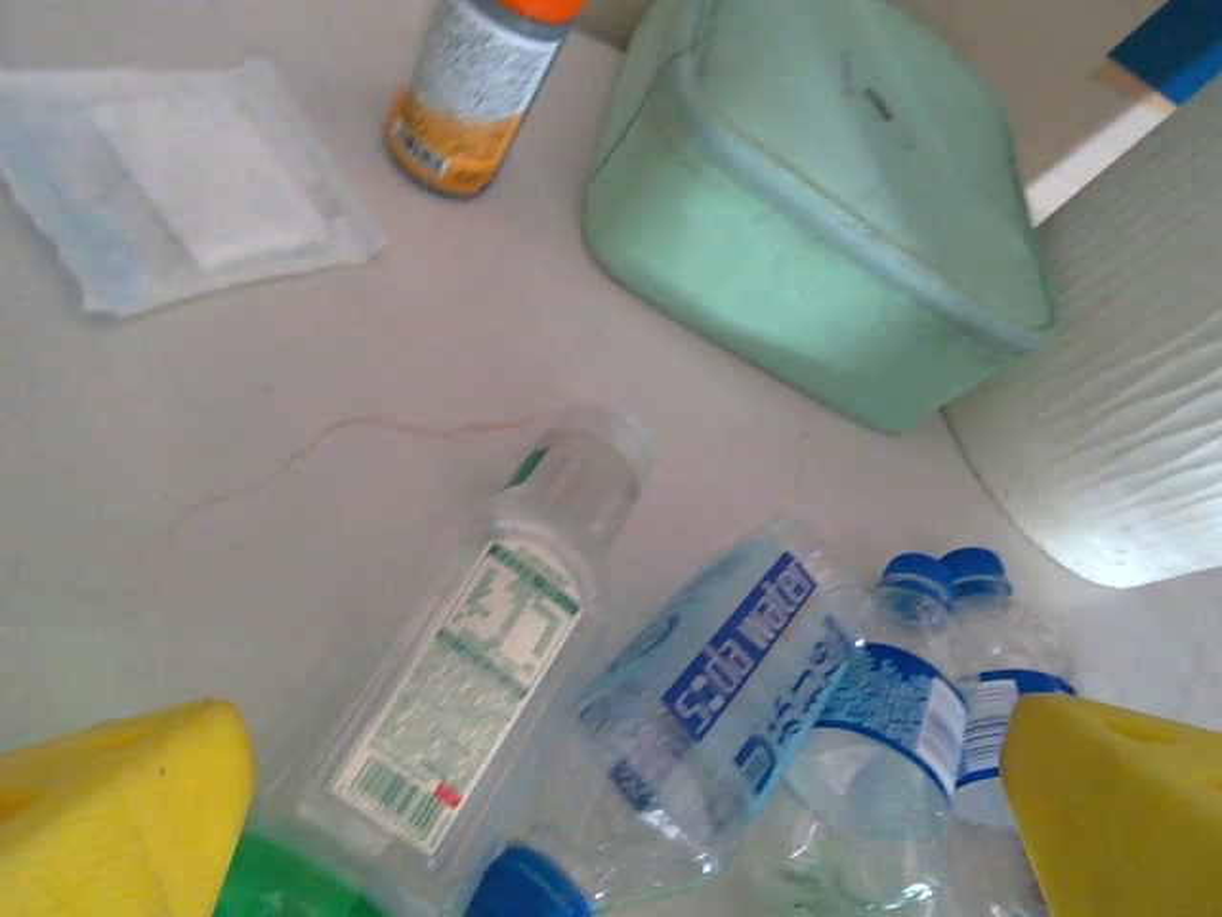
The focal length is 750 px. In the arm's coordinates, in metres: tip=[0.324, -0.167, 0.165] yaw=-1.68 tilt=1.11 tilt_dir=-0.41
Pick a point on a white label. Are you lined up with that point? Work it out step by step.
White label: at (430, 744)
Where the gripper would land if lowered vertically: (412, 821)
Error right in the image ≈ 0.002 m
Error up in the image ≈ 0.015 m
Image right, in the arm's axes = (cos(yaw), sin(yaw)) = (cos(-1.68), sin(-1.68)) = (-0.109, -0.994)
Image up, in the arm's axes = (-sin(yaw), cos(yaw)) = (0.994, -0.109)
Move = error right * image right + error up * image up = 0.002 * (-0.109, -0.994) + 0.015 * (0.994, -0.109) = (0.015, -0.004) m
New position = tip + move = (0.324, -0.167) + (0.015, -0.004) = (0.339, -0.171) m
Length of the move = sqrt(0.015^2 + (-0.004)^2) = 0.016 m
Lined up (within 0.02 m)? 0.016 < 0.02, so yes
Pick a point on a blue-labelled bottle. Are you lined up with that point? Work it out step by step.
Blue-labelled bottle: at (676, 749)
Where the gripper would land if lowered vertically: (412, 821)
Error right in the image ≈ 0.070 m
Error up in the image ≈ 0.022 m
Image right, in the arm's axes = (cos(yaw), sin(yaw)) = (cos(-1.68), sin(-1.68)) = (-0.109, -0.994)
Image up, in the arm's axes = (-sin(yaw), cos(yaw)) = (0.994, -0.109)
Move = error right * image right + error up * image up = 0.070 * (-0.109, -0.994) + 0.022 * (0.994, -0.109) = (0.014, -0.072) m
New position = tip + move = (0.324, -0.167) + (0.014, -0.072) = (0.338, -0.239) m
Length of the move = sqrt(0.014^2 + (-0.072)^2) = 0.073 m
Lined up (within 0.02 m)? 0.073 >= 0.02, so no
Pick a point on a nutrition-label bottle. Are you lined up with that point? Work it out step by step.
Nutrition-label bottle: at (485, 58)
Where the gripper would land if lowered vertically: (412, 821)
Error right in the image ≈ -0.014 m (measured parallel to the ground, though from here the point appears right of the landing spot)
Error up in the image ≈ 0.247 m
Image right, in the arm's axes = (cos(yaw), sin(yaw)) = (cos(-1.68), sin(-1.68)) = (-0.109, -0.994)
Image up, in the arm's axes = (-sin(yaw), cos(yaw)) = (0.994, -0.109)
Move = error right * image right + error up * image up = -0.014 * (-0.109, -0.994) + 0.247 * (0.994, -0.109) = (0.247, -0.013) m
New position = tip + move = (0.324, -0.167) + (0.247, -0.013) = (0.571, -0.180) m
Length of the move = sqrt(0.247^2 + (-0.013)^2) = 0.247 m
Lined up (within 0.02 m)? 0.247 >= 0.02, so no
